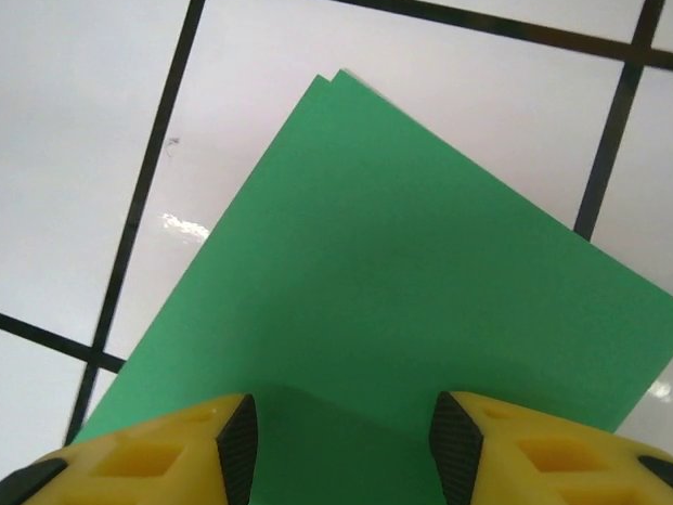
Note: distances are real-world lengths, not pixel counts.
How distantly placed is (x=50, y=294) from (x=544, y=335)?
0.119 meters

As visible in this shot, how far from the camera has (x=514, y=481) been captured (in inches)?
2.22

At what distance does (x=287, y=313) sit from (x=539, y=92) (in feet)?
0.241

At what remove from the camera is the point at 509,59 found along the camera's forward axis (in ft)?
0.304

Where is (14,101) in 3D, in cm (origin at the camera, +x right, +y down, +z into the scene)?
(-8.4, -3.9, 11.1)

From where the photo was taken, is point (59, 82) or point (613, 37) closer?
point (613, 37)

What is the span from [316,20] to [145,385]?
0.096m

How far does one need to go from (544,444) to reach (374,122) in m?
0.071

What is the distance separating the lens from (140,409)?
0.103 metres

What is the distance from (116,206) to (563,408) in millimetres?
113

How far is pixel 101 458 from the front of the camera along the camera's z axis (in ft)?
0.210

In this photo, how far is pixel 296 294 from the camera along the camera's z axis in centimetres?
9.8

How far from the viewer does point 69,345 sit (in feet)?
0.351

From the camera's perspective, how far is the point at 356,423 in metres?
0.095

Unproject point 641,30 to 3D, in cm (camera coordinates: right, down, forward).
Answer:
(6.3, -4.6, 8.9)

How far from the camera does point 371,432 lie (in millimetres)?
95

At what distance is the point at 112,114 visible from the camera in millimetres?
107

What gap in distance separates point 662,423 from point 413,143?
7.8cm

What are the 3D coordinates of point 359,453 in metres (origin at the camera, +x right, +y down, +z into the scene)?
(0.005, 0.045, 0.095)
